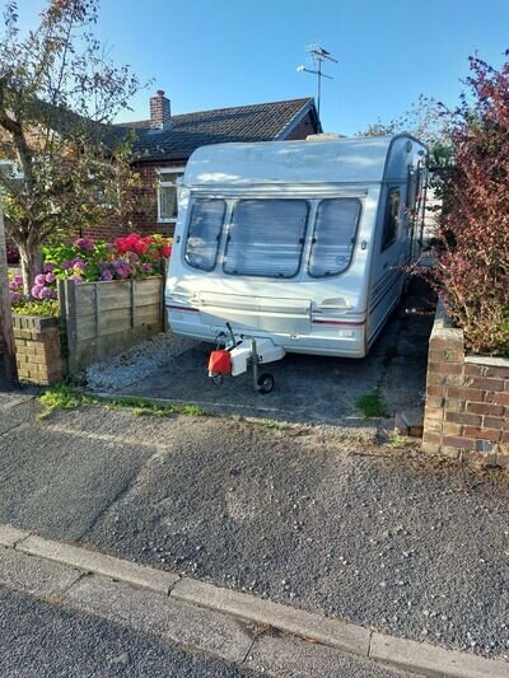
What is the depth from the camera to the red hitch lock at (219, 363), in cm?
467.2
